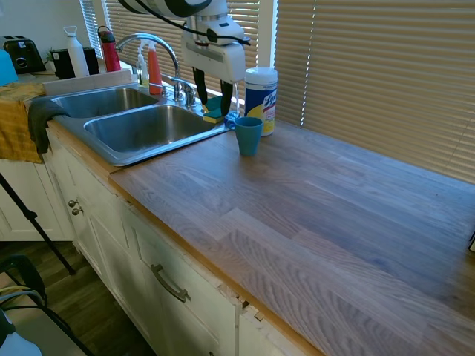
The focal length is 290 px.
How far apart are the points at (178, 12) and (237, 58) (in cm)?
13.8
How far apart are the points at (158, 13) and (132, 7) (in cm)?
6.3
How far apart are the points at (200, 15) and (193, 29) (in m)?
0.032
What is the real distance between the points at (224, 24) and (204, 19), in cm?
4.0
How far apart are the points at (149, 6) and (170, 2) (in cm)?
5.6
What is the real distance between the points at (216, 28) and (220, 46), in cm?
3.2
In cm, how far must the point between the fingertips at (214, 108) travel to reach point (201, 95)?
4.8
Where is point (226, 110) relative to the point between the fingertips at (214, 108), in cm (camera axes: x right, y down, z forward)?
3.1, 1.4, -3.8
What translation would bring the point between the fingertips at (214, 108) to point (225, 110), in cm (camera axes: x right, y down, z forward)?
2.8, 1.5, -4.2
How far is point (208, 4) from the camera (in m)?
0.535
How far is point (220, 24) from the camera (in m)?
0.576
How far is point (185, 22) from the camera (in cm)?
66.7
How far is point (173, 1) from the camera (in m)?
0.483
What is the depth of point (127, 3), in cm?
54.5
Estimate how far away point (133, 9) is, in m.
0.558
